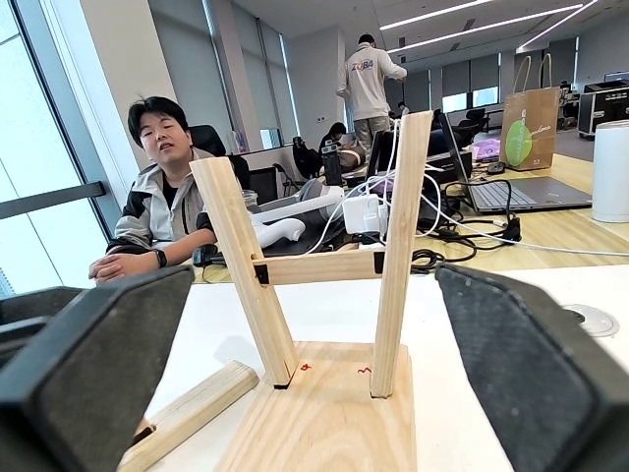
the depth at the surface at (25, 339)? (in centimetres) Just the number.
15.7
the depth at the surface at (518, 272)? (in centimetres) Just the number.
43.0
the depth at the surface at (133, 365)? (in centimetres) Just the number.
7.0
